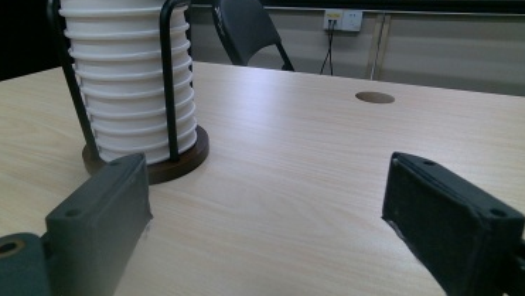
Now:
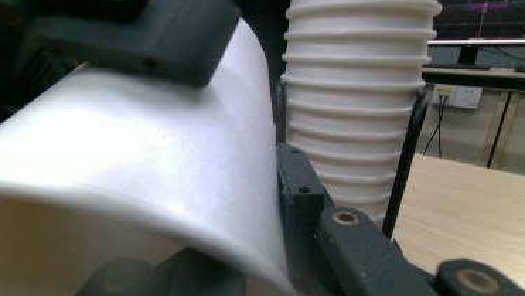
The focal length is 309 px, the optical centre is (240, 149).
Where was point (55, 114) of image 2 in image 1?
out of view
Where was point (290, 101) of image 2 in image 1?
[60, 10]
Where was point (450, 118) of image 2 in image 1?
[339, 41]
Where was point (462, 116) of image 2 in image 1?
[348, 39]
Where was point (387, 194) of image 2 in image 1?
[161, 89]
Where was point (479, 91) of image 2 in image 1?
[360, 14]
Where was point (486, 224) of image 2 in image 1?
[297, 116]
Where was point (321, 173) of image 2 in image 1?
[95, 76]
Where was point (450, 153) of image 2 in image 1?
[341, 75]
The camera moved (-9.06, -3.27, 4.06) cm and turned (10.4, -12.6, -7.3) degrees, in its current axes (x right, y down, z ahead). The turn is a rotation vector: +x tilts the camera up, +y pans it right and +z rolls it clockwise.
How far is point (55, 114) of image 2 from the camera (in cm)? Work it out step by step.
In image 1: out of view, so can't triangulate
Depth by eye ≈ 6.2 cm
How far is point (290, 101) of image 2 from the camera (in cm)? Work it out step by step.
In image 1: (60, 10)
Lens distortion: small
With the camera's turn undone = (60, 10) rotated by (-10.4, 12.6, 7.3) degrees = (162, 67)
Disparity in x = 162 - 290 = -128 px
Pixels from centre = 162 - 240 = -78 px
Depth = (focal length * move right - pixels from centre * move ahead) / disparity = (309 * (-9.06) - (-78) * 4.06) / (-128) = (-2799.54 - (-316.68)) / (-128) = -2482.86 / (-128) = 19.4 cm
